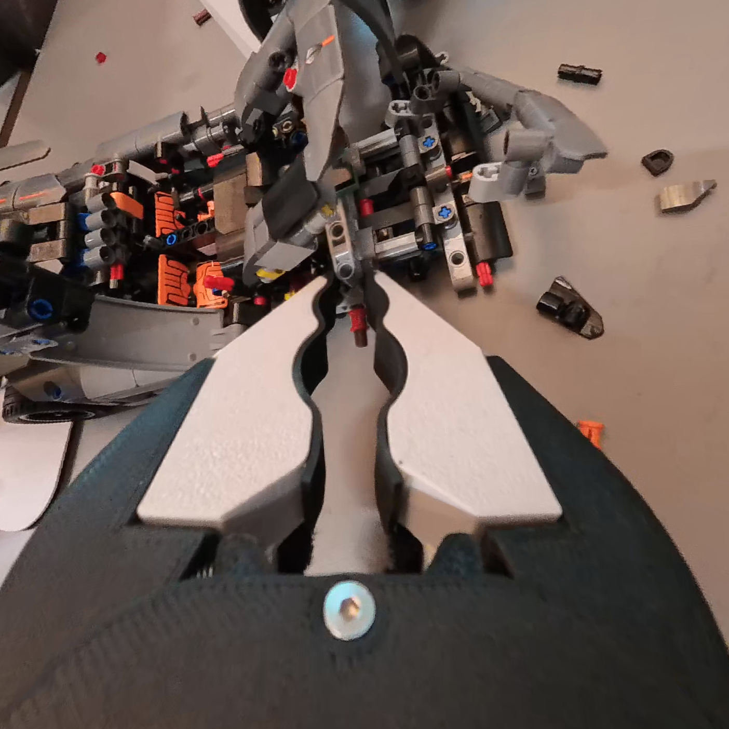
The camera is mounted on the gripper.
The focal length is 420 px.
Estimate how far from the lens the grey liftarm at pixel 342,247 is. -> About 5.0 inches
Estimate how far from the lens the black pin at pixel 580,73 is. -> About 6.1 inches
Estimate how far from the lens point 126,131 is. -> About 10.5 inches
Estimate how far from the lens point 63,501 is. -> About 2.6 inches
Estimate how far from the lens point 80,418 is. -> About 8.6 inches
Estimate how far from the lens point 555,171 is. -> About 3.6 inches
